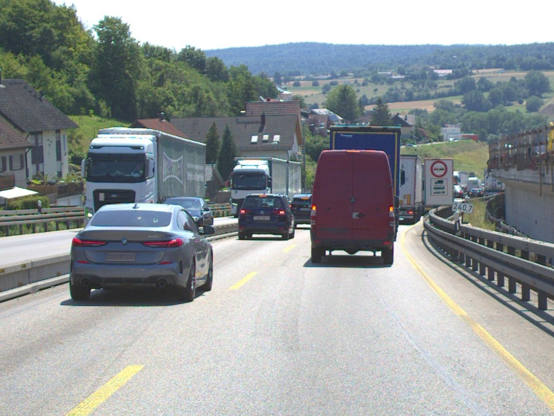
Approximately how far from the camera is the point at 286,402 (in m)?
11.5

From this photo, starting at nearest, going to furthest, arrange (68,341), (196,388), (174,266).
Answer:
(196,388) → (68,341) → (174,266)

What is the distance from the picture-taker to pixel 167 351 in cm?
1528

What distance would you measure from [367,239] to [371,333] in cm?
1707

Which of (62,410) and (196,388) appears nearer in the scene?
(62,410)

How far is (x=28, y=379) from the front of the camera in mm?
12863

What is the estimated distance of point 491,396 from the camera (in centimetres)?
1203

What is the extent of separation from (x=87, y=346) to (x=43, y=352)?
73 centimetres

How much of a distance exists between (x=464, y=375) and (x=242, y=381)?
6.87 feet

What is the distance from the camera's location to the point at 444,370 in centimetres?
1409

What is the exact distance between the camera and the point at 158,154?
62.6m

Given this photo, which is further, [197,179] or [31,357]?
[197,179]

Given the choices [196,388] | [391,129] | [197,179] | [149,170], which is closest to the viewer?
[196,388]

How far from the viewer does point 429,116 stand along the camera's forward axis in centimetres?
6488

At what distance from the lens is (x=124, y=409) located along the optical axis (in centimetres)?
1118

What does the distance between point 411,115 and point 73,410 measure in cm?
4478

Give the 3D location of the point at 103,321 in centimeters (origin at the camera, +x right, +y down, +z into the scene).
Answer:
(-210, 136, 1862)

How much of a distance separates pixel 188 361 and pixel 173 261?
6952 mm

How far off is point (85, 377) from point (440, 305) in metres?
10.6

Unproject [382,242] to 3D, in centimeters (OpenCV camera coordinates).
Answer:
(240, 78, 3465)

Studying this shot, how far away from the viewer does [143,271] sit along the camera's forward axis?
21.2 metres

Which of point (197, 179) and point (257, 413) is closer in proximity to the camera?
point (257, 413)

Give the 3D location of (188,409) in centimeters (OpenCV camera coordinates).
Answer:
(-65, 146, 1123)
